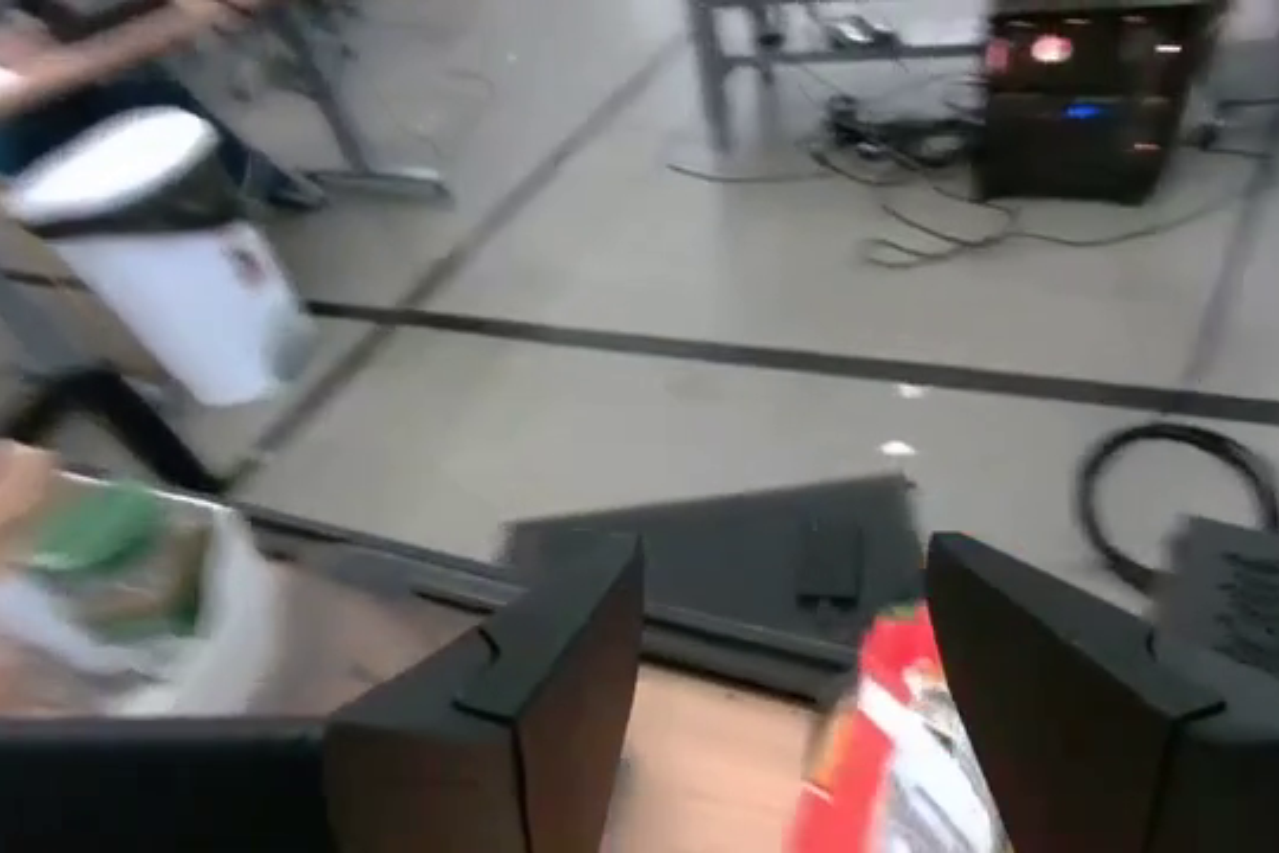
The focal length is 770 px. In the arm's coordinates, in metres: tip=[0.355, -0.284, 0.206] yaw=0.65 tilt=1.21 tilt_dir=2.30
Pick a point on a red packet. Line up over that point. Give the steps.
Red packet: pixel (896, 747)
Going straight down, the gripper lands at: (832, 772)
Error right in the image ≈ 0.013 m
Error up in the image ≈ 0.003 m
Image right, in the arm's axes = (cos(yaw), sin(yaw)) = (cos(0.65), sin(0.65)) = (0.796, 0.605)
Image up, in the arm's axes = (-sin(yaw), cos(yaw)) = (-0.605, 0.796)
Move = error right × image right + error up × image up = 0.013 × (0.796, 0.605) + 0.003 × (-0.605, 0.796) = (0.009, 0.010) m
New position = tip + move = (0.355, -0.284) + (0.009, 0.010) = (0.364, -0.274) m
Distance to move = √(0.009² + 0.010²) = 0.013 m
Lined up to begin with (within 0.02 m)? 0.013 < 0.02, so yes
